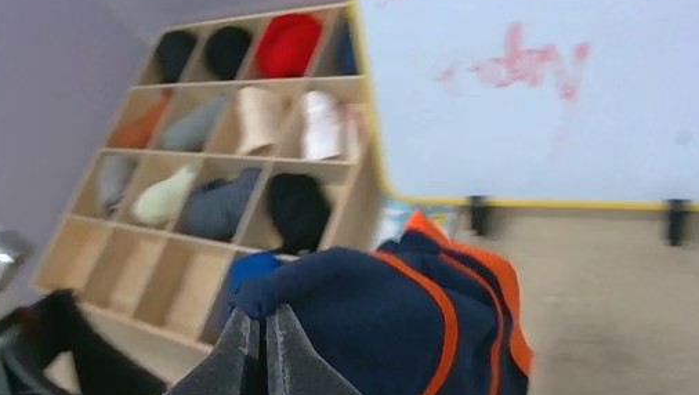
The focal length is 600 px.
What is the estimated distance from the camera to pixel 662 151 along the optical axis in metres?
0.475

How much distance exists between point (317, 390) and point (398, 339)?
66 millimetres

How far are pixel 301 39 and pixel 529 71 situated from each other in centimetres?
34.2

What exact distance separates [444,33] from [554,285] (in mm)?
225

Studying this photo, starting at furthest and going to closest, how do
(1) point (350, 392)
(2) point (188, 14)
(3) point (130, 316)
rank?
1. (2) point (188, 14)
2. (3) point (130, 316)
3. (1) point (350, 392)

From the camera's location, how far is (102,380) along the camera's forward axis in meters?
0.450

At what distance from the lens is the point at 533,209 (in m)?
0.560

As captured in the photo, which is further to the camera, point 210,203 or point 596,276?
point 210,203

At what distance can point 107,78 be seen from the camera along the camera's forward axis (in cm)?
92.6

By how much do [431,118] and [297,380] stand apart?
473 mm

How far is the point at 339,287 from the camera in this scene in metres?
0.148

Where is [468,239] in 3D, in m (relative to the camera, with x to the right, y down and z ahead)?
(0.108, 0.040, 0.570)

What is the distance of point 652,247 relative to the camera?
0.500 metres

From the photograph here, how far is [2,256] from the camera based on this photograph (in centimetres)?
36.0

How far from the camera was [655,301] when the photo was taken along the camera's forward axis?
1.563 ft

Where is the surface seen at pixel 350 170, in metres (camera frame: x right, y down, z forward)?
(-0.001, -0.027, 0.629)

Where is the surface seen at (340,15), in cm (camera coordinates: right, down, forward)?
(-1.4, -21.8, 75.4)

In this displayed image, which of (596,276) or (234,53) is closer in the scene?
(596,276)

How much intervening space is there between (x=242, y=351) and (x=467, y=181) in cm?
46.9

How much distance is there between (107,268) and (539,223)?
20.39 inches

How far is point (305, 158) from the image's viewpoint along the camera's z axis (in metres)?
0.670

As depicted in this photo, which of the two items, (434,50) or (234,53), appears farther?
(234,53)

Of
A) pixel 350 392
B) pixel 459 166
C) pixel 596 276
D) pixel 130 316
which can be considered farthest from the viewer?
pixel 130 316
